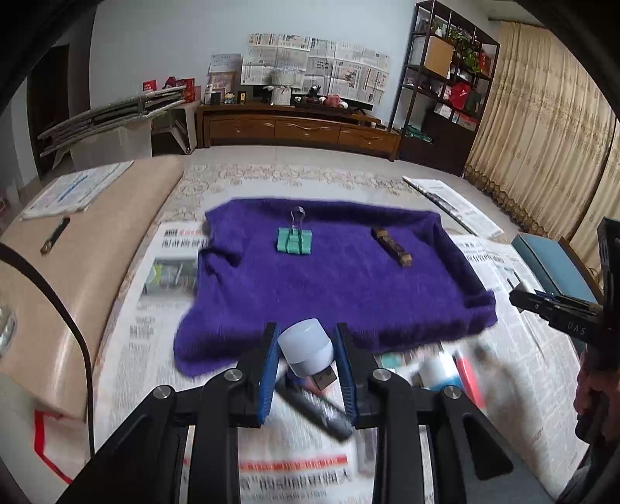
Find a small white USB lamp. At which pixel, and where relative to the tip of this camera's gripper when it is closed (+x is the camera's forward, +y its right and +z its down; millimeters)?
[307,349], offset (-28, 1, 1)

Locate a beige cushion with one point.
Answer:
(50,271)

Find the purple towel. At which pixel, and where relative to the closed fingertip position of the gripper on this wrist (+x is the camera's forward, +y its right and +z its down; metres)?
(329, 278), offset (0.143, 0.027, -0.024)

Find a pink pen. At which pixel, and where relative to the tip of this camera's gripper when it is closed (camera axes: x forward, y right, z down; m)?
(467,372), offset (0.063, 0.172, 0.075)

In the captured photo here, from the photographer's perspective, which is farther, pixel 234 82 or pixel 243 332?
pixel 234 82

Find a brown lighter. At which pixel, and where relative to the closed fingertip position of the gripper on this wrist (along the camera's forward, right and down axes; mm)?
[391, 245], offset (190, 121, -68)

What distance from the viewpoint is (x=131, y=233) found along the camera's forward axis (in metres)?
0.257

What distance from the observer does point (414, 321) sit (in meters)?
0.204

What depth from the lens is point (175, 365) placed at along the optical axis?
179mm

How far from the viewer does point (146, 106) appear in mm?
746

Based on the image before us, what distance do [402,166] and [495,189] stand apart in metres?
1.168

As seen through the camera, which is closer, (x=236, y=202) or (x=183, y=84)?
(x=236, y=202)

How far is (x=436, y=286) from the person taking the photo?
0.949ft

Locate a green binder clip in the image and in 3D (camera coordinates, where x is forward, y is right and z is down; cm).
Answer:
(295, 240), at (29.4, -1.4, -3.7)

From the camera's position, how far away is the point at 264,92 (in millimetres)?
1594

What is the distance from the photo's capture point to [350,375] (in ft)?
0.250

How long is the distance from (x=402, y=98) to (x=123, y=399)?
9.377 ft

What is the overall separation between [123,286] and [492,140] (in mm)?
3116

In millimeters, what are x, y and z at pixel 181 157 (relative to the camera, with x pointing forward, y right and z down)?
(1590, -1019, -917)

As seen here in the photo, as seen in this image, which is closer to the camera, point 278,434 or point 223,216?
point 278,434

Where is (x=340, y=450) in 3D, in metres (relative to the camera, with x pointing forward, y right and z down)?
(0.149, 0.028, 0.144)

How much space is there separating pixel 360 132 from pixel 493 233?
5.900 ft

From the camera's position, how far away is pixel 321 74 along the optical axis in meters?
1.543
